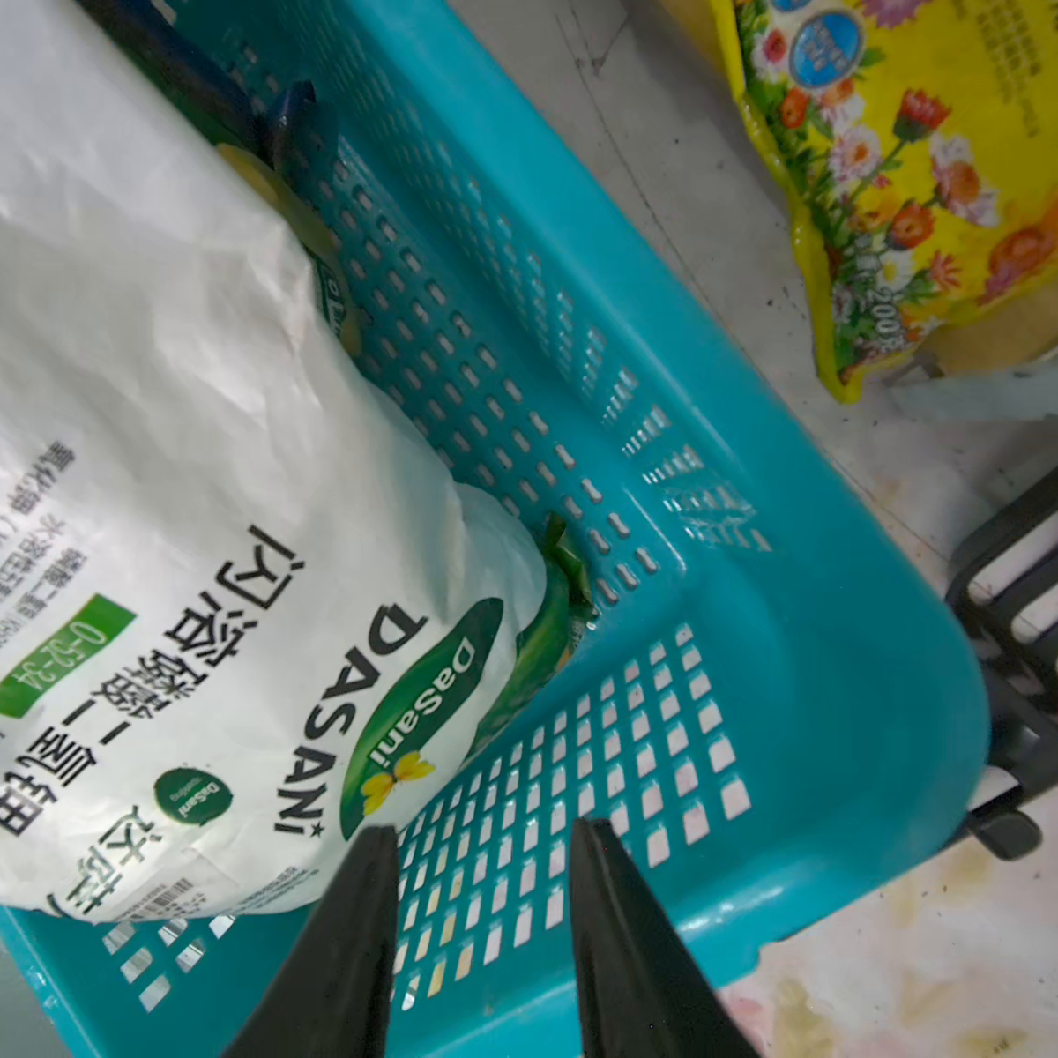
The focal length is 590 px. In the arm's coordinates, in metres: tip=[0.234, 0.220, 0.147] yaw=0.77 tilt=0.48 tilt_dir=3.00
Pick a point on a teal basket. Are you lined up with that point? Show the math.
Teal basket: at (770, 791)
Spot straight below the gripper: (587, 633)
Error right in the picture ≈ 0.049 m
Error up in the picture ≈ -0.004 m
Picture right, in the arm's axes = (cos(yaw), sin(yaw)) = (cos(0.77), sin(0.77)) = (0.718, 0.696)
Picture up, in the arm's axes = (-sin(yaw), cos(yaw)) = (-0.696, 0.718)
Move = error right · picture right + error up · picture up = 0.049 · (0.718, 0.696) + (-0.004) · (-0.696, 0.718) = (0.038, 0.031) m
Goal = tip + move = (0.234, 0.220) + (0.038, 0.031) = (0.272, 0.251) m
Length of the move = √(0.038² + 0.031²) = 0.049 m
Lined up (within 0.02 m)? 0.049 ≥ 0.02, so no
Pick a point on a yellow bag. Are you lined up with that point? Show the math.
Yellow bag: at (981, 141)
Spot straight below the gripper: (587, 633)
Error right in the picture ≈ 0.089 m
Error up in the picture ≈ 0.124 m
Picture right, in the arm's axes = (cos(yaw), sin(yaw)) = (cos(0.77), sin(0.77)) = (0.718, 0.696)
Picture up, in the arm's axes = (-sin(yaw), cos(yaw)) = (-0.696, 0.718)
Move = error right · picture right + error up · picture up = 0.089 · (0.718, 0.696) + 0.124 · (-0.696, 0.718) = (-0.022, 0.151) m
Goal = tip + move = (0.234, 0.220) + (-0.022, 0.151) = (0.212, 0.371) m
Length of the move = √((-0.022)² + 0.151²) = 0.153 m
Lined up (within 0.02 m)? 0.153 ≥ 0.02, so no
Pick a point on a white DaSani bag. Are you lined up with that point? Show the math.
White DaSani bag: at (88, 607)
Spot straight below the gripper: (587, 633)
Error right in the picture ≈ -0.077 m
Error up in the picture ≈ 0.033 m
Picture right, in the arm's axes = (cos(yaw), sin(yaw)) = (cos(0.77), sin(0.77)) = (0.718, 0.696)
Picture up, in the arm's axes = (-sin(yaw), cos(yaw)) = (-0.696, 0.718)
Move = error right · picture right + error up · picture up = -0.077 · (0.718, 0.696) + 0.033 · (-0.696, 0.718) = (-0.078, -0.030) m
Goal = tip + move = (0.234, 0.220) + (-0.078, -0.030) = (0.156, 0.190) m
Length of the move = √((-0.078)² + (-0.030)²) = 0.084 m
Lined up (within 0.02 m)? 0.084 ≥ 0.02, so no
